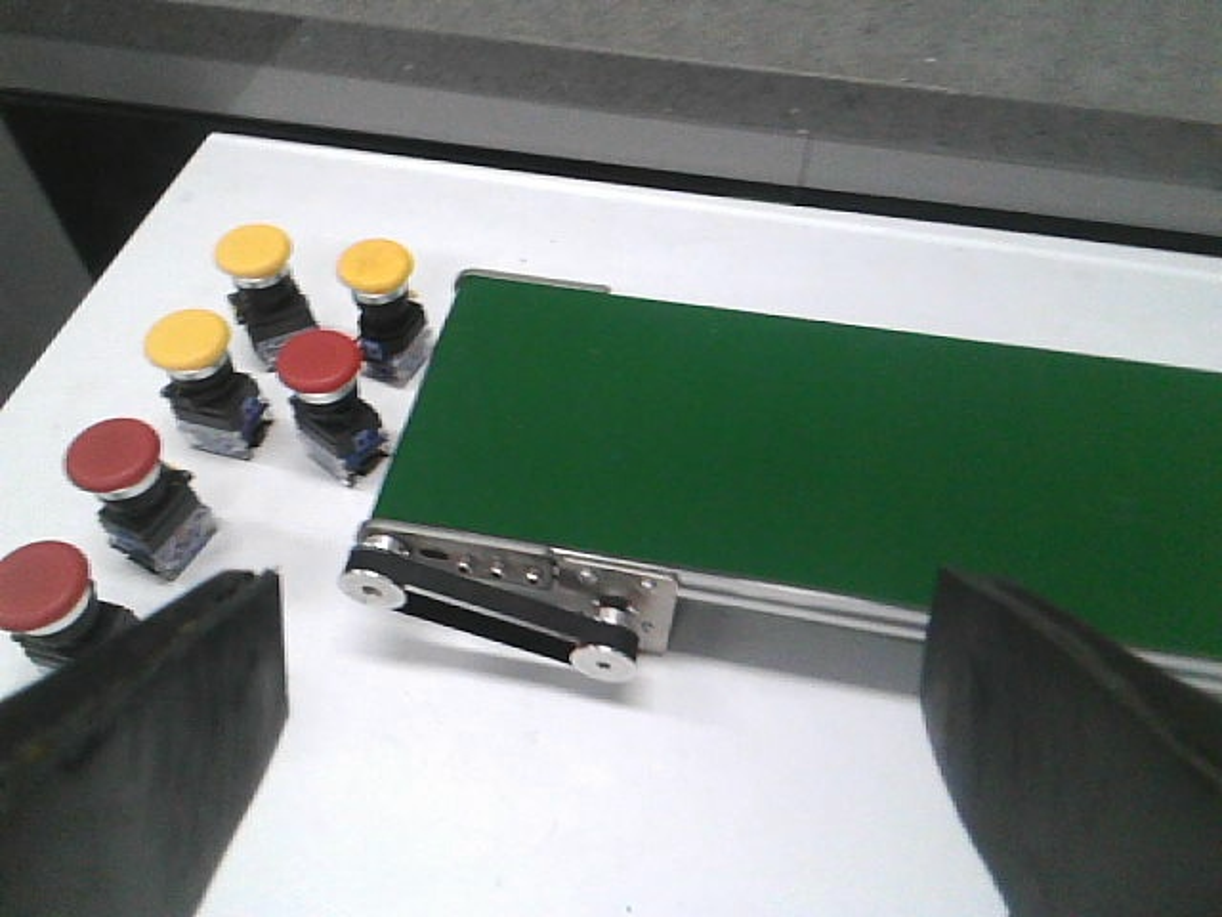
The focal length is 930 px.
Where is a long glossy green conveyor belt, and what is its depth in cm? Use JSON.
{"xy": [846, 459], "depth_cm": 40.7}
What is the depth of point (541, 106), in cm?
60.5
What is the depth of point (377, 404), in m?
0.51
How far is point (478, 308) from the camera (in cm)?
46.0
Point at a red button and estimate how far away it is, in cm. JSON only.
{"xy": [44, 574], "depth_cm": 35.5}
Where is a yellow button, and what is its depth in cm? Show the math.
Position in the image: (375, 266)
Opposite edges: (338, 266), (413, 266)
Apparent size = 413 - 338 = 75 px
Real size ≈ 3.7 cm
Depth = focal length · real size / apparent size = 930 · 3.7 / 75 = 45.9 cm
